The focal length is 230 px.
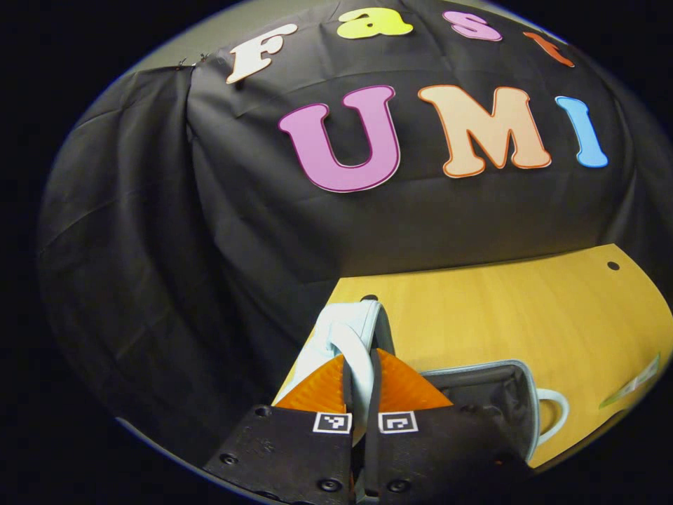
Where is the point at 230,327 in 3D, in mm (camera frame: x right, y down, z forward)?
(-387, 299, 703)

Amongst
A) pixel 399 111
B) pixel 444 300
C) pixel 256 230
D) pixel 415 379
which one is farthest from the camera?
pixel 256 230

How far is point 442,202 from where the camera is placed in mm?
520

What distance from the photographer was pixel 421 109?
1.337 feet

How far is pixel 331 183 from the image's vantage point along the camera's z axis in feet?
1.901

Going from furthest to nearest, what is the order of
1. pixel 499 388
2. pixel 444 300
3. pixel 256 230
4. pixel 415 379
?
1. pixel 256 230
2. pixel 444 300
3. pixel 499 388
4. pixel 415 379

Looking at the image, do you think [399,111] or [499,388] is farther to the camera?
[399,111]

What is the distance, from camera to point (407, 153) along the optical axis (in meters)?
0.477

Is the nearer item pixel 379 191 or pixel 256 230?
pixel 379 191

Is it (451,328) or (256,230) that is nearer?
(451,328)

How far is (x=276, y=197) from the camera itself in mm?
658

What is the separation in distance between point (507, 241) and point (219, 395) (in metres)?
1.070

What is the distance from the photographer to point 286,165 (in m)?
0.585

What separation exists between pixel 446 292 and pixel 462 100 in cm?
58.4

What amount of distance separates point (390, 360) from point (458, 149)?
0.543 meters

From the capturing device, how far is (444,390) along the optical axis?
28.8 centimetres

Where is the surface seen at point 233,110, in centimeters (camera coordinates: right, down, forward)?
(-35.1, -51.0, 52.5)

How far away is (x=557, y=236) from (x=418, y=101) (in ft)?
1.998

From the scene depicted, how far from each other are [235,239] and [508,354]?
0.878 m

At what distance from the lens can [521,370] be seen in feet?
0.711

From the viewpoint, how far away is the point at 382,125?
0.443 m

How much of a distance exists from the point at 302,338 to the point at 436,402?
38.22 inches

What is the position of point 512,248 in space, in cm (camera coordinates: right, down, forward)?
(52.3, -1.7, 52.1)
